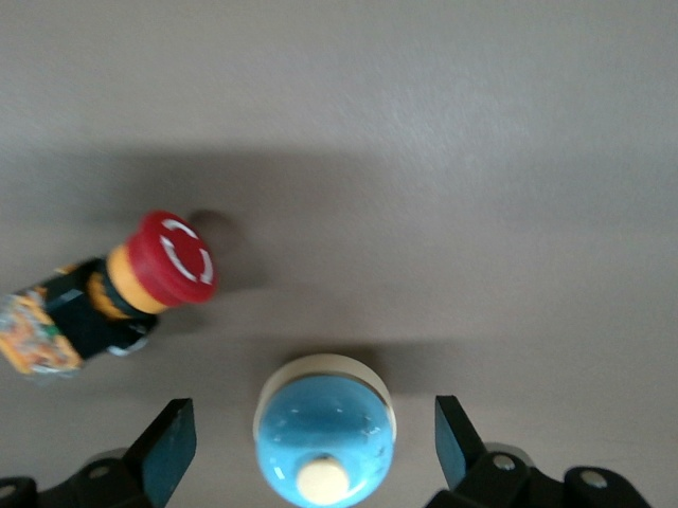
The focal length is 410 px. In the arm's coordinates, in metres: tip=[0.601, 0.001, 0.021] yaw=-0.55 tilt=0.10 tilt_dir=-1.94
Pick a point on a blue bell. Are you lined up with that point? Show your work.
Blue bell: at (323, 432)
Where the gripper would land: (314, 404)
Gap right in the image ≈ 0.003 m
Gap up in the image ≈ -0.005 m
Image right, in the arm's axes = (cos(yaw), sin(yaw)) = (cos(-0.55), sin(-0.55)) = (0.853, -0.523)
Image up, in the arm's axes = (-sin(yaw), cos(yaw)) = (0.523, 0.853)
Move = gap right × image right + gap up × image up = 0.003 × (0.853, -0.523) + (-0.005) × (0.523, 0.853) = (0.000, -0.006) m
Target = tip + move = (0.601, 0.001) + (0.000, -0.006) = (0.601, -0.005) m
Distance to move = √(0.000² + (-0.006)²) = 0.006 m
Lined up (within 0.02 m)? 0.006 < 0.02, so yes
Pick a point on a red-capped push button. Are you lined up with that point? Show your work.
Red-capped push button: at (118, 290)
Where the gripper would land: (314, 404)
Gap right in the image ≈ -0.069 m
Gap up in the image ≈ 0.050 m
Image right, in the arm's axes = (cos(yaw), sin(yaw)) = (cos(-0.55), sin(-0.55)) = (0.853, -0.523)
Image up, in the arm's axes = (-sin(yaw), cos(yaw)) = (0.523, 0.853)
Move = gap right × image right + gap up × image up = -0.069 × (0.853, -0.523) + 0.050 × (0.523, 0.853) = (-0.033, 0.079) m
Target = tip + move = (0.601, 0.001) + (-0.033, 0.079) = (0.568, 0.080) m
Distance to move = √((-0.033)² + 0.079²) = 0.086 m
Lined up (within 0.02 m)? 0.086 ≥ 0.02, so no
